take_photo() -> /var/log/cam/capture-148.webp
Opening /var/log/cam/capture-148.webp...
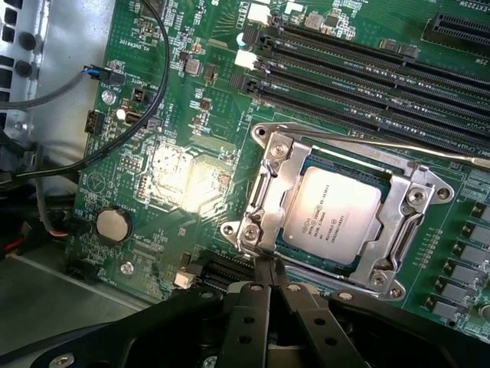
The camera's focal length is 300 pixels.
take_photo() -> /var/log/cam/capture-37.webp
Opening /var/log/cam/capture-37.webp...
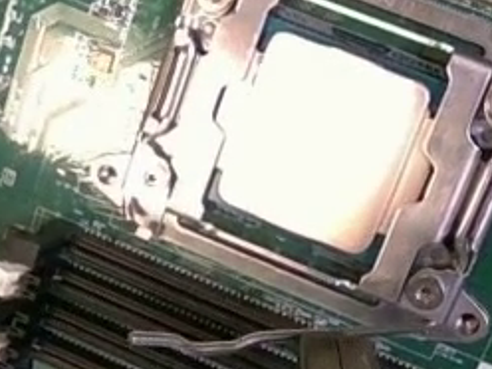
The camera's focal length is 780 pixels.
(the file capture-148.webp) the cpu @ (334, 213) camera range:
14.8 cm
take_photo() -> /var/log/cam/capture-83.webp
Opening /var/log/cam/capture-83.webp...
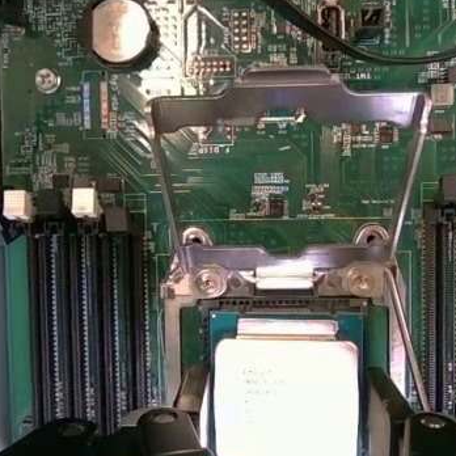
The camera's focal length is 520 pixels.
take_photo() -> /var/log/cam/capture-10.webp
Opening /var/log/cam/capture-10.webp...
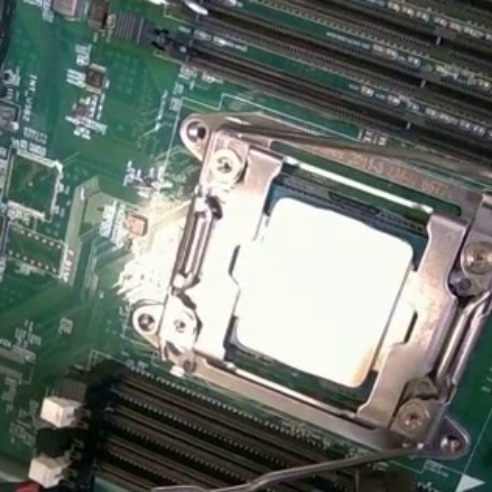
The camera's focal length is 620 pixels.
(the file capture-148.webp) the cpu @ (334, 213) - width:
3.9 cm
